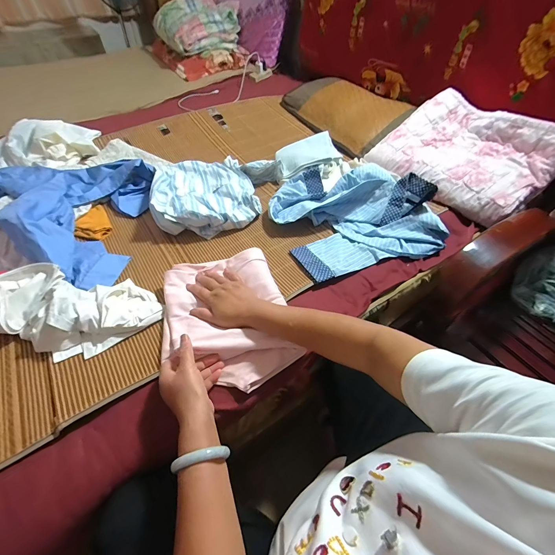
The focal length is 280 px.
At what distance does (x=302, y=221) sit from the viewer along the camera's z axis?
0.778 m

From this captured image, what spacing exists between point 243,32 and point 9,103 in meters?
1.271

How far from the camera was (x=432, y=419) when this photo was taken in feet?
0.981

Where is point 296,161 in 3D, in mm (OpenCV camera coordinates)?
(59, -363, 884)

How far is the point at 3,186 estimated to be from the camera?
0.739 metres

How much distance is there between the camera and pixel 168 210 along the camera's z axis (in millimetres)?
691

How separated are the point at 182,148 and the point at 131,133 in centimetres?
23.4

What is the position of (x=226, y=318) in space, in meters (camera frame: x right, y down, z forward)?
(-0.093, 0.076, 0.518)

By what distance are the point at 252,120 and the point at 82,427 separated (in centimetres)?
117.7

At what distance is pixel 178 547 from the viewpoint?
307mm

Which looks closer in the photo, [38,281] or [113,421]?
[113,421]

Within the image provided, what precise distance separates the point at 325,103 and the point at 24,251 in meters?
1.137

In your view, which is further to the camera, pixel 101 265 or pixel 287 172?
pixel 287 172

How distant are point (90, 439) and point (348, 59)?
1.578 meters

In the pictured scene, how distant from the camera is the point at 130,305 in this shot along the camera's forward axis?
0.564 metres

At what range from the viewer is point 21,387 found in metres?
0.465

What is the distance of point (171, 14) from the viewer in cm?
158.9

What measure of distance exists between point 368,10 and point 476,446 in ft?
4.784

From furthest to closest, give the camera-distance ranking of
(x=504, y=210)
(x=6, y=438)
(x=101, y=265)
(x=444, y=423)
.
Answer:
(x=504, y=210) → (x=101, y=265) → (x=6, y=438) → (x=444, y=423)

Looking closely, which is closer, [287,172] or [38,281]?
[38,281]

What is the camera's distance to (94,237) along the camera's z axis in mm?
715

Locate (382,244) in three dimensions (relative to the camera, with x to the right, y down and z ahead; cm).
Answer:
(25.6, -8.0, 68.6)

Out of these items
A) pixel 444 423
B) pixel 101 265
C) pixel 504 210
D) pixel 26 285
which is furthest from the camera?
pixel 504 210
